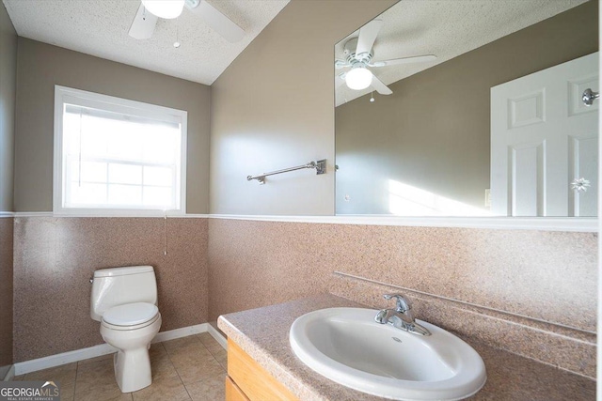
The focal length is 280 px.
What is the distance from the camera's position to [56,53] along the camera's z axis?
2.25 metres

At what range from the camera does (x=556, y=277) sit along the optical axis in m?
0.72

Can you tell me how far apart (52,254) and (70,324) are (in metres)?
0.58

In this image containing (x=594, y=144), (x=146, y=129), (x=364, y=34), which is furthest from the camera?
(x=146, y=129)

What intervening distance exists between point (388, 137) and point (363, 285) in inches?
25.5

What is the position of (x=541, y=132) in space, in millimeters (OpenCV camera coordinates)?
(668, -188, 779)

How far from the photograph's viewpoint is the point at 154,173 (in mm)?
2709

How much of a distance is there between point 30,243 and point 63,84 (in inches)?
50.4

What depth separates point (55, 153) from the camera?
2.23m

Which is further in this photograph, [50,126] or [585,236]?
[50,126]

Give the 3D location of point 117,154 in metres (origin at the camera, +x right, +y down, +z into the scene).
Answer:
(-1.66, -0.42, 2.54)

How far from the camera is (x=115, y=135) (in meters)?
2.54

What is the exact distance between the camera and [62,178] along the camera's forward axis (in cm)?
227

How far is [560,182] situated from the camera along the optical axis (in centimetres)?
73

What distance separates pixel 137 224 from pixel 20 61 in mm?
1483

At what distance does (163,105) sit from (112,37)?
664 millimetres

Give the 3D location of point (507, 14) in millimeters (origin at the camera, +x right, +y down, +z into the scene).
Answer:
(636, -574, 864)

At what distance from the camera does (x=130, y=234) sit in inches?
98.0

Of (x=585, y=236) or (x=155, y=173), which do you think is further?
(x=155, y=173)

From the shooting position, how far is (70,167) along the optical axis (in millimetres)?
2340

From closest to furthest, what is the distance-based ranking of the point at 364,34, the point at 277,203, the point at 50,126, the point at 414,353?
1. the point at 414,353
2. the point at 364,34
3. the point at 277,203
4. the point at 50,126

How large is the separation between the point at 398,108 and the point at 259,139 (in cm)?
116
